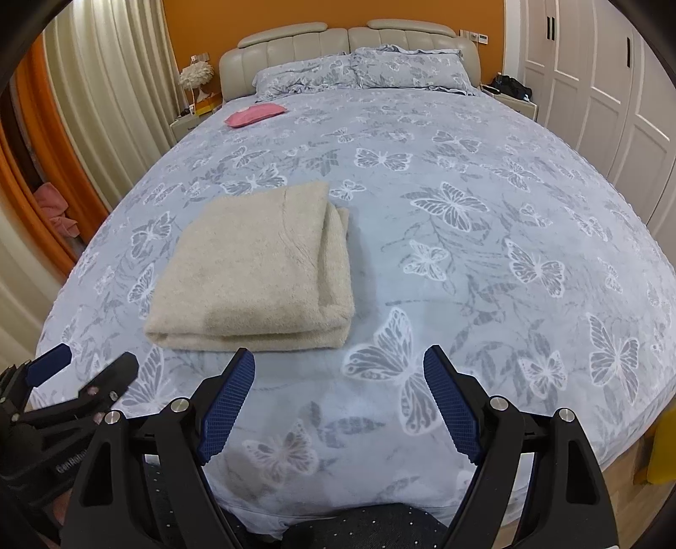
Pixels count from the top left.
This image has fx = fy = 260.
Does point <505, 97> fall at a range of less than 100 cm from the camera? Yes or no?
no
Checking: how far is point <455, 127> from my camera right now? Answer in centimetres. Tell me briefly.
It's about 66.8 cm away.
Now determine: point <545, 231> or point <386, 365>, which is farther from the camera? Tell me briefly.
Point <545, 231>, it's more distant.
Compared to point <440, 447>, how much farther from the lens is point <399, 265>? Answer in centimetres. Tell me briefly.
Close to 13.9 cm.
